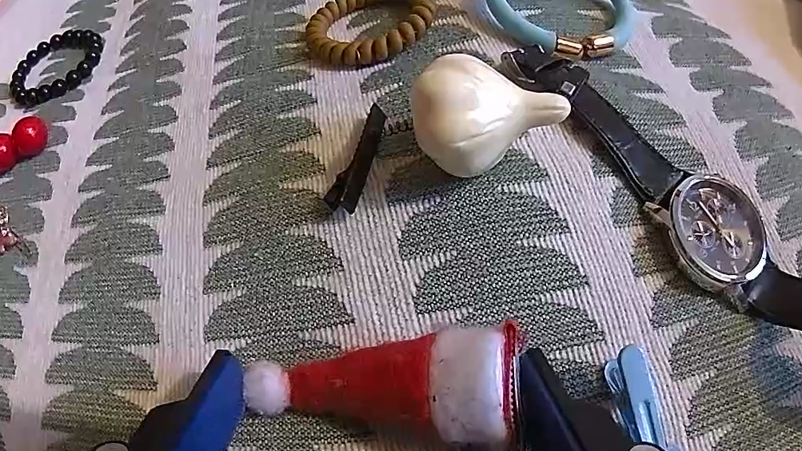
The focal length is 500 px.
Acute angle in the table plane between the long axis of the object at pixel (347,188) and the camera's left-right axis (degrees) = 67
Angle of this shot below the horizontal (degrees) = 57
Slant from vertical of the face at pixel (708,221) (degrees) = 84
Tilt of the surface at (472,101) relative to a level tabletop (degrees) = 33
